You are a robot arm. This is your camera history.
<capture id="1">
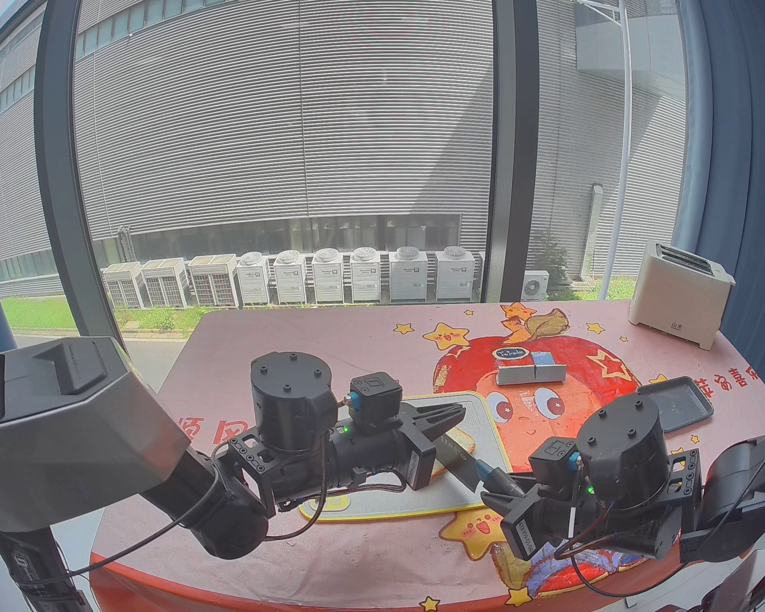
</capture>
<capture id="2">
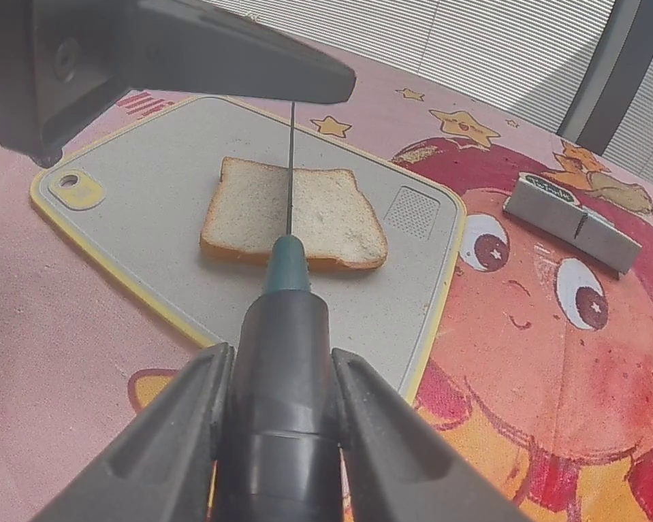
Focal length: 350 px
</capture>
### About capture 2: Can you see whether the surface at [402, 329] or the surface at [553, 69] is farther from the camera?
surface at [553, 69]

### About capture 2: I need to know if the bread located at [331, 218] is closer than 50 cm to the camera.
Yep

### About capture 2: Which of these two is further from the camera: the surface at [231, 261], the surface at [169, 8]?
surface at [231, 261]

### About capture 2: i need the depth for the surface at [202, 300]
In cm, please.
16.7

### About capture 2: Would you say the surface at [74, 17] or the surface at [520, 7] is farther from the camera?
surface at [520, 7]

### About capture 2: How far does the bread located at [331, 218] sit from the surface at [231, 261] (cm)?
6.2

